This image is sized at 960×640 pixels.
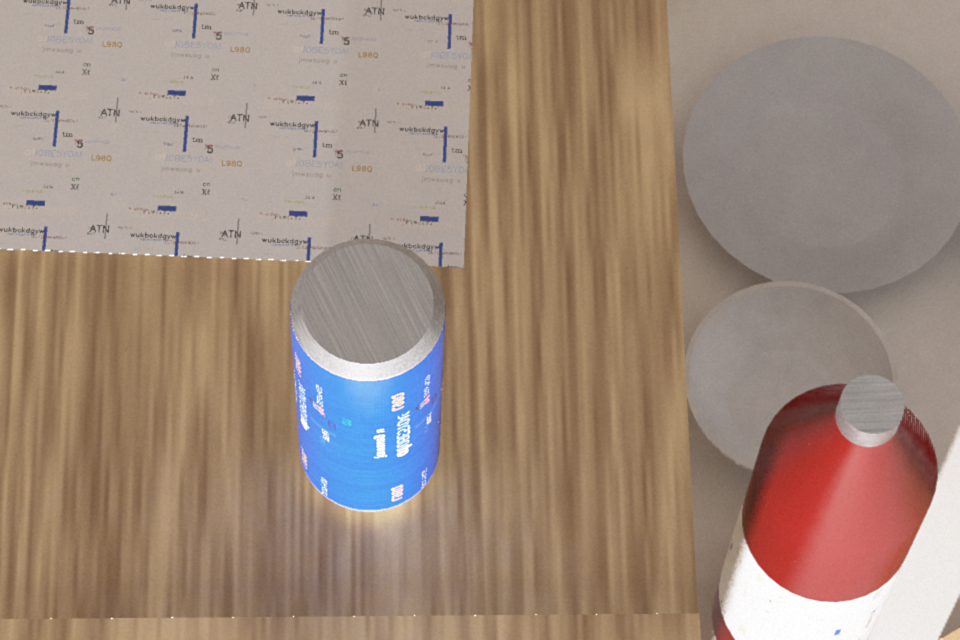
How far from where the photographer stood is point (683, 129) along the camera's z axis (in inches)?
70.77

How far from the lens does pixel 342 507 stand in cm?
112.6

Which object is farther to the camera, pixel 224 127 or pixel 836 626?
pixel 836 626

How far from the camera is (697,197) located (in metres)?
1.757

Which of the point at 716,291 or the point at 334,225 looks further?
the point at 716,291

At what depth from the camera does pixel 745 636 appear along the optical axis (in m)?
1.607

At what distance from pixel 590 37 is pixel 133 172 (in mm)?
193

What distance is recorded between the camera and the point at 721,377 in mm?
1722

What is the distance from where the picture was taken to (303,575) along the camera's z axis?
1.114 meters

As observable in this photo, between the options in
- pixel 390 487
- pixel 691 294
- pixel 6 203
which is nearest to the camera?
pixel 390 487

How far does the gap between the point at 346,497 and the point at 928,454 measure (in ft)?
1.418

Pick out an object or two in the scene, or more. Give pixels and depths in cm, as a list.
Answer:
- bowl (775, 358): 173.2 cm
- bottle (827, 516): 143.1 cm

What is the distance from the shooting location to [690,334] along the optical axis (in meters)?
1.742

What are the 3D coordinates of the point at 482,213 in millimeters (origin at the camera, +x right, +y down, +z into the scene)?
(1, -42, 1178)

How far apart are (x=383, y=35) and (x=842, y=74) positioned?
64.7 cm

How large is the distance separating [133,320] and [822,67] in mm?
748

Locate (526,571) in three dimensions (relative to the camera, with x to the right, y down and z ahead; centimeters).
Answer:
(1.7, 9.4, 111.7)

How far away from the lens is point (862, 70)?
5.909 feet
